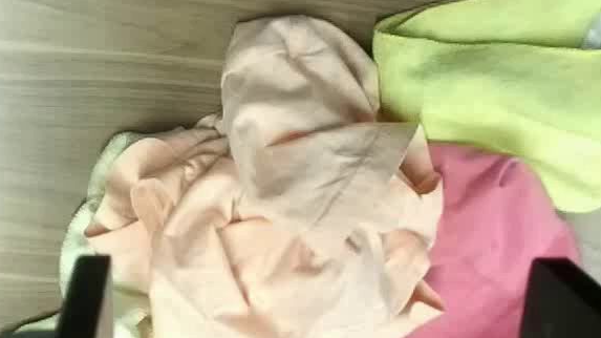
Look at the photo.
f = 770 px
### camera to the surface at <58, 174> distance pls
It's 51.5 cm away.

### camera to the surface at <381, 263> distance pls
It's 51.0 cm away.

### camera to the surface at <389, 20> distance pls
It's 51.7 cm away.

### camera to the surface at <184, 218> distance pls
It's 48.3 cm away.

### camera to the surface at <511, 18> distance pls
It's 52.9 cm away.

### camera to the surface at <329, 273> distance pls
It's 48.8 cm away.

